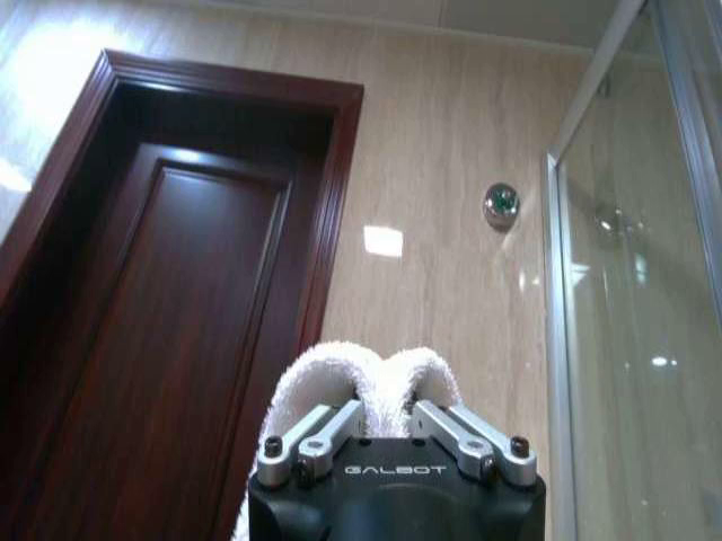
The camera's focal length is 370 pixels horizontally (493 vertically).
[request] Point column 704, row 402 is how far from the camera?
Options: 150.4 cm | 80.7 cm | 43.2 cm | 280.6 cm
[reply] 43.2 cm
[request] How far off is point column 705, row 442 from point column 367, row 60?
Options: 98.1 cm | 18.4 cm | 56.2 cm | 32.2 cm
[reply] 98.1 cm
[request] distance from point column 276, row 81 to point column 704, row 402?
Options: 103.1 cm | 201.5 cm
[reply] 103.1 cm
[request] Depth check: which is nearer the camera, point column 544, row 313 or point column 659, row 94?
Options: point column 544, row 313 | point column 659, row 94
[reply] point column 659, row 94
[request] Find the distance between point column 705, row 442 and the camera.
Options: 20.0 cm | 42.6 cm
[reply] 42.6 cm
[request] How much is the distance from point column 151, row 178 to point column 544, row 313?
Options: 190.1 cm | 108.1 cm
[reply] 108.1 cm
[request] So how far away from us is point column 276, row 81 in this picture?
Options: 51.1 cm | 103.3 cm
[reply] 103.3 cm
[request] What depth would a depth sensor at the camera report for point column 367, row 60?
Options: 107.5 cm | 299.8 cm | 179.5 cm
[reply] 107.5 cm
